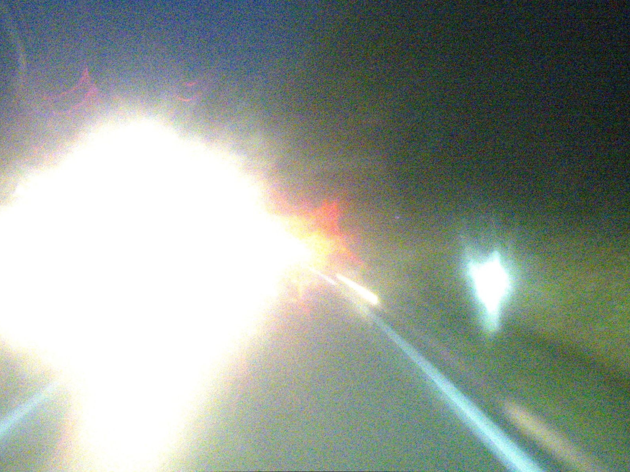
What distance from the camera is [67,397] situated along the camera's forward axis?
11.4 m

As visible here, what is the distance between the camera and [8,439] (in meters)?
9.23

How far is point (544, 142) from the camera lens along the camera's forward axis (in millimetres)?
31103

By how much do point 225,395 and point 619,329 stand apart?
5.29 meters

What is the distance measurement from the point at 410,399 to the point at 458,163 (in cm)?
3439

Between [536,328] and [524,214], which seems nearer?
[536,328]

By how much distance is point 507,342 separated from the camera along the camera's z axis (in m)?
15.1

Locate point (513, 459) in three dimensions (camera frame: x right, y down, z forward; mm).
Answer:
(1269, 1422, 8633)

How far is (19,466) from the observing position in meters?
8.17

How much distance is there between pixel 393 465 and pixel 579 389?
2866 millimetres

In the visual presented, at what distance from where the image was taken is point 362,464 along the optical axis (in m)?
8.39

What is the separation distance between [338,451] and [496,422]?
1470mm

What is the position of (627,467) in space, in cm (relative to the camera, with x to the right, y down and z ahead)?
(182, 134, 787)

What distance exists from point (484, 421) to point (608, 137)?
70.8 ft

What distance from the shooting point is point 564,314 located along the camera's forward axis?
16.7 meters

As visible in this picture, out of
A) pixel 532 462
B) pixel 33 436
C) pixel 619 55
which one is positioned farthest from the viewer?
pixel 619 55

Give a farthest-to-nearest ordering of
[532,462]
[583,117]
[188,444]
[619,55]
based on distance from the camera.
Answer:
1. [619,55]
2. [583,117]
3. [188,444]
4. [532,462]

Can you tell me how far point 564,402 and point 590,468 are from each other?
1891 mm

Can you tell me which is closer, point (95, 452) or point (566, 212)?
point (95, 452)

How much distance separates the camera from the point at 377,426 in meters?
9.75

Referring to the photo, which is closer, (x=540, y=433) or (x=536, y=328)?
(x=540, y=433)

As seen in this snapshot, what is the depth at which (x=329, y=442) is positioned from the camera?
8.97 m

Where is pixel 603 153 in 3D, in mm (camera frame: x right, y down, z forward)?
(5777, -1641, 27101)
